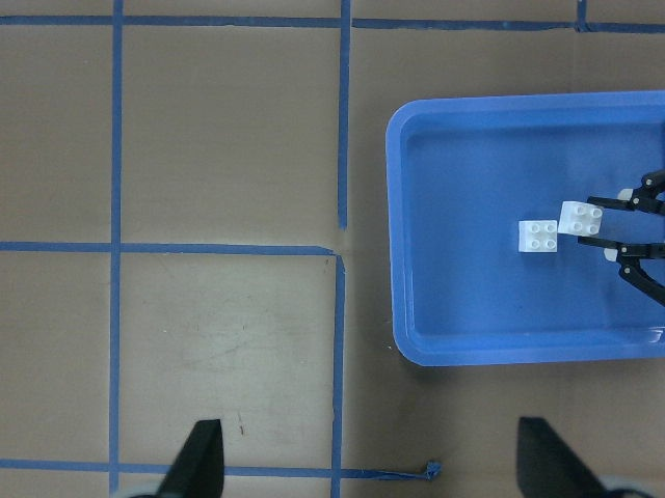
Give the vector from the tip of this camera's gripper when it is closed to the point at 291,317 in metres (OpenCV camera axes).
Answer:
(-0.060, 0.016, 0.352)

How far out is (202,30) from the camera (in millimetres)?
506

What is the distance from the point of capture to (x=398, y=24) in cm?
50.3

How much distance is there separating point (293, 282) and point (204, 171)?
0.15m

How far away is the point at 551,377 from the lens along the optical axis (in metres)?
0.51

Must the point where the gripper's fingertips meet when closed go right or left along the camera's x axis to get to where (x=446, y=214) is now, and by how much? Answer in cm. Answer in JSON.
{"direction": "right", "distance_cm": 10.3}

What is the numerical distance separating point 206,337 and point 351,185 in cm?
22.5

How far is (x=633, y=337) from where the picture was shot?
49.5cm

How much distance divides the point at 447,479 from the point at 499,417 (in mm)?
87

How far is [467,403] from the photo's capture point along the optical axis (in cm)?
51.2

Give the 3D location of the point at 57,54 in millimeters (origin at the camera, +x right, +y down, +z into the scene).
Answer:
(-297, -206, 508)

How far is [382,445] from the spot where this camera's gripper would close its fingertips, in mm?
387

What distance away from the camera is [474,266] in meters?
0.51

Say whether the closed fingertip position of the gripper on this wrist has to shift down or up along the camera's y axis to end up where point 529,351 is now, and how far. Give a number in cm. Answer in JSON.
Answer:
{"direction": "down", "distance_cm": 4.6}

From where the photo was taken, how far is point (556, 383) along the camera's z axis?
510 mm

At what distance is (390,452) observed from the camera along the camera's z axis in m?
0.51

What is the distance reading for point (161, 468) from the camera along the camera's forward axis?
0.52 metres

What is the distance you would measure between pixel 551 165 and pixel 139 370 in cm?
48.8

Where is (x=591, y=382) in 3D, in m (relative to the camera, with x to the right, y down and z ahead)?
(0.271, 0.143, 0.509)

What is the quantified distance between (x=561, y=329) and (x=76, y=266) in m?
0.52

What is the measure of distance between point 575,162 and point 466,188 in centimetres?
11.7

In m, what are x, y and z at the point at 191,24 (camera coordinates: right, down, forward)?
(-0.153, -0.236, 0.506)
